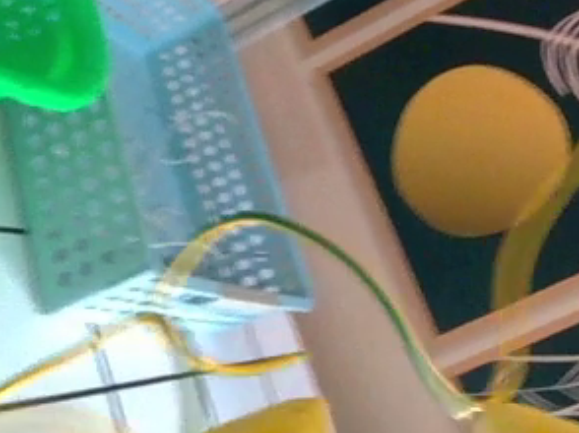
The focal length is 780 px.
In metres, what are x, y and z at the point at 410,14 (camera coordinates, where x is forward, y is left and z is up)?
(0.821, -0.131, 0.218)

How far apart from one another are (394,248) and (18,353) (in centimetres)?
44.5

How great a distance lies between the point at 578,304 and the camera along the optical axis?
0.725 metres

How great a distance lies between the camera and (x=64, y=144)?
1.557 feet

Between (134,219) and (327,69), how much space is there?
0.465m

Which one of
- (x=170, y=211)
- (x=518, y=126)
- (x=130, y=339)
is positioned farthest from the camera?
(x=518, y=126)

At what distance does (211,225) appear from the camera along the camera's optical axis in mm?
640

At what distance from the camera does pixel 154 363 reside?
0.542 metres

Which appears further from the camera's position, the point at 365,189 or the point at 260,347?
the point at 365,189

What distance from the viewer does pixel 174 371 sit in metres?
0.558

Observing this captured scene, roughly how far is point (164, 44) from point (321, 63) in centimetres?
21.5

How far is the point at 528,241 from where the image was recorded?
750mm

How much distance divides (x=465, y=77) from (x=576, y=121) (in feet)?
0.404

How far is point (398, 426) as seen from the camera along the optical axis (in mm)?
778

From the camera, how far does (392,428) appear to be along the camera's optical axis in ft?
2.559

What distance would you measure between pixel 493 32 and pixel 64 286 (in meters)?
0.521

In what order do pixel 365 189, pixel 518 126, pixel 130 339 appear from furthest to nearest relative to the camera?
1. pixel 365 189
2. pixel 518 126
3. pixel 130 339

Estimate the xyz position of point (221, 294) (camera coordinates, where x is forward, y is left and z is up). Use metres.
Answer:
(0.481, 0.040, -0.046)

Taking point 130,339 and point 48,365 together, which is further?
point 130,339

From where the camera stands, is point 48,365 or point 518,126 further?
point 518,126

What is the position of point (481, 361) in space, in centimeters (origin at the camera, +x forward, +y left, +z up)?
(75.7, -18.8, -14.1)

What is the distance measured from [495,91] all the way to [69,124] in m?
0.460

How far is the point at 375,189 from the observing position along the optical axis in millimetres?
820
